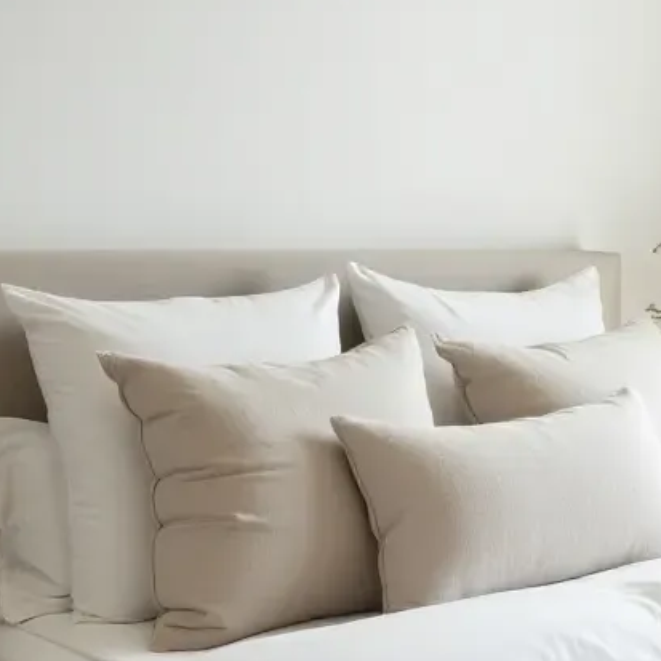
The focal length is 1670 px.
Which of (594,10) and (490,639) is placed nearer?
(490,639)

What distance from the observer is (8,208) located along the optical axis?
301 centimetres

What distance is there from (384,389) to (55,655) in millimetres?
675

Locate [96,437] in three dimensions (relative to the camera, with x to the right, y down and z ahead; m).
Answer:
(-0.37, 0.17, 2.72)

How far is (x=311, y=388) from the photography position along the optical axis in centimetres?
268

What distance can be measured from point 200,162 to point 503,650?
4.56 feet

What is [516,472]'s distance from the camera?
2.59 meters

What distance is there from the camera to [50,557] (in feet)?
9.06

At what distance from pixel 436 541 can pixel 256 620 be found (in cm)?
29

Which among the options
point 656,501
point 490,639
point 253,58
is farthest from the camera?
point 253,58

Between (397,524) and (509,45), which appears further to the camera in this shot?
(509,45)

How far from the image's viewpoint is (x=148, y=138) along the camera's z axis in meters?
3.17

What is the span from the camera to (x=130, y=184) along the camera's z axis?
3146 mm

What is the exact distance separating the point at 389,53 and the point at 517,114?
1.26 feet

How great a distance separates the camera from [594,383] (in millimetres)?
3017

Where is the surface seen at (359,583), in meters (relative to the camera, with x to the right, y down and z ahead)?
(0.05, 0.39, 2.59)

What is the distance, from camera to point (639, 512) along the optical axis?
2.71 metres

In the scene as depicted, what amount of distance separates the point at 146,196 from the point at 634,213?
1354 mm

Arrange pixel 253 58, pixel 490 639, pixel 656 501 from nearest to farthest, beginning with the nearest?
1. pixel 490 639
2. pixel 656 501
3. pixel 253 58

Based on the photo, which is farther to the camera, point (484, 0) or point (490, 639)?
point (484, 0)

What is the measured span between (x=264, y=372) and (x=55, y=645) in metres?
0.54

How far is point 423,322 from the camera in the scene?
3.16m

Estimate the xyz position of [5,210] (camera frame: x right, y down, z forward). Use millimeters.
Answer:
(-570, -211, 3002)
